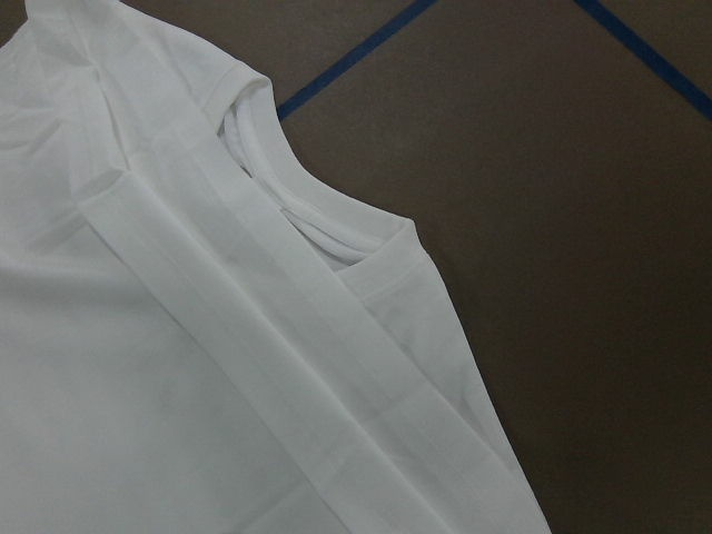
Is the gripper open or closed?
Can't tell; no gripper is visible.
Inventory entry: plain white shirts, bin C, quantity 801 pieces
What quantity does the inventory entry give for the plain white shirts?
801 pieces
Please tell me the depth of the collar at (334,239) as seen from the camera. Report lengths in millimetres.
301
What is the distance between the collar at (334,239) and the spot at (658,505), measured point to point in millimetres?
209
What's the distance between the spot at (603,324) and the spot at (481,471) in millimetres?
98
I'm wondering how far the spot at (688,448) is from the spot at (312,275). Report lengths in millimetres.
208
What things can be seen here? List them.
White garment, brown surface, blue lines
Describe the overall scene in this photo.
A plain white garment, which looks like a shirt, lies partly folded on a brown surface. Its ribbed neck opening faces the upper right, and a folded strip of fabric runs diagonally across it. Two strips of blue, like tape, mark the surface near the top.
